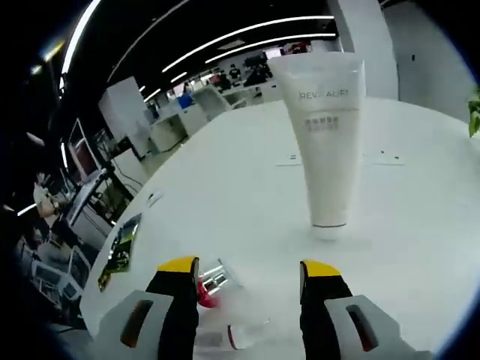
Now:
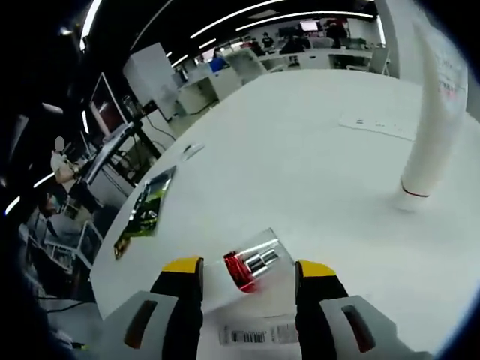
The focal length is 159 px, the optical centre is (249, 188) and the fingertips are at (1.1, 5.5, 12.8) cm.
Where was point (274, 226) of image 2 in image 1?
[222, 256]
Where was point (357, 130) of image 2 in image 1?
[290, 167]
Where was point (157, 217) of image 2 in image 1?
[129, 256]
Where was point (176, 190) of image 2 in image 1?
[143, 234]
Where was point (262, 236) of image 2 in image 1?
[214, 264]
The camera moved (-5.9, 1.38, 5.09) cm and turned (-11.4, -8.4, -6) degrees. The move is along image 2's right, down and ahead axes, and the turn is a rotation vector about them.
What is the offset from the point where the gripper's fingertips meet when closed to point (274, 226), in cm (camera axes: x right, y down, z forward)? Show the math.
Match in image 1: (222, 256)
Lens distortion: too large to triangulate
Depth ≈ 16.8 cm
Right of the camera = (x − centre x) × depth ÷ focal length = (274 − 249) × 16.8 ÷ 159 = 2.6 cm
Down from the camera = (y − centre y) × depth ÷ focal length = (226 − 188) × 16.8 ÷ 159 = 4.0 cm
Offset = (right, down, depth) − fingertips = (2.6, 4.0, 16.8) − (1.1, 5.5, 12.8) = (1.5, -1.5, 4.0) cm
Between the fingers? no
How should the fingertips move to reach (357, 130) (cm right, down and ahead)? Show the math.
Match in image 1: (290, 167)
Lens distortion: too large to triangulate
Depth ≈ 21.9 cm
Right of the camera ≈ 18.8 cm
Down from the camera ≈ -10.0 cm
Offset = (right, down, depth) − fingertips = (18.8, -10.0, 21.9) − (1.1, 5.5, 12.8) = (17.7, -15.5, 9.1) cm
Between the fingers? no
